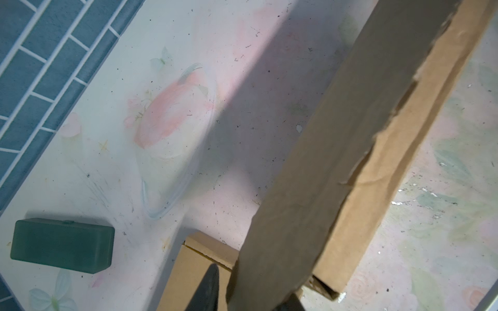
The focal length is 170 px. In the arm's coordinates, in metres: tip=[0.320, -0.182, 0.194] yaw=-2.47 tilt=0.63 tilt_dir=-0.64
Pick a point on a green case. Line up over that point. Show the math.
Green case: pixel (63, 245)
Where the gripper would land: (261, 221)
Offset right in the image ~ -0.346 m
Offset up in the image ~ -0.042 m
Image right, in the arm's axes = (cos(yaw), sin(yaw)) = (cos(-2.47), sin(-2.47)) = (-0.783, -0.622)
Image up, in the arm's axes = (-sin(yaw), cos(yaw)) = (0.622, -0.783)
Move = offset right * image right + offset up * image up = -0.346 * (-0.783, -0.622) + (-0.042) * (0.622, -0.783) = (0.245, 0.248) m
Goal = tip + move = (0.320, -0.182) + (0.245, 0.248) = (0.565, 0.066) m
Length of the move = sqrt(0.245**2 + 0.248**2) = 0.349 m
Lined up to begin with (within 0.02 m)? 0.349 >= 0.02, so no
